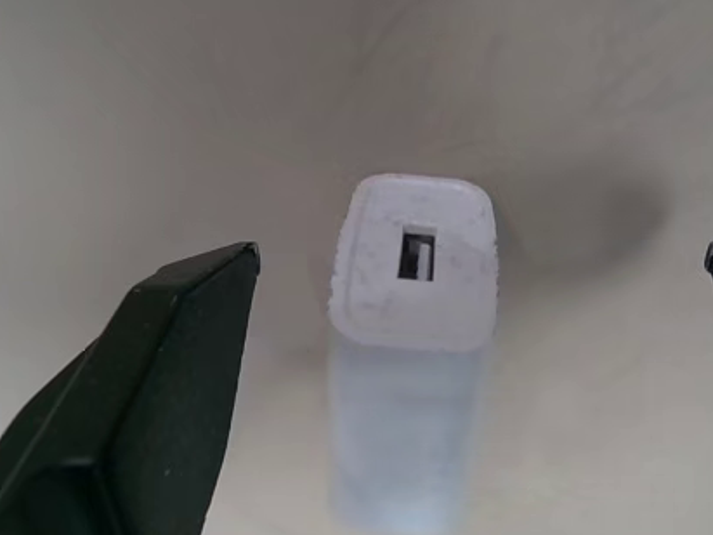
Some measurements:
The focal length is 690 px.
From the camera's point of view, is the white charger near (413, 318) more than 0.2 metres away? no
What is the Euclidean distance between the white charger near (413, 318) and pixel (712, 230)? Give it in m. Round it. 0.05 metres
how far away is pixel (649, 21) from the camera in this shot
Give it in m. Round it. 0.09 metres
